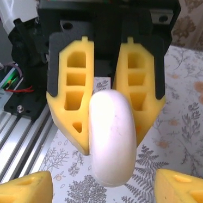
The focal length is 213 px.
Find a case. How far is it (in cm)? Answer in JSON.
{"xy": [111, 138], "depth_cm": 9.0}
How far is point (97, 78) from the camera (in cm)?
49.1
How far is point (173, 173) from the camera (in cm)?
8.4
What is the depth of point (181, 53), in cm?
57.4
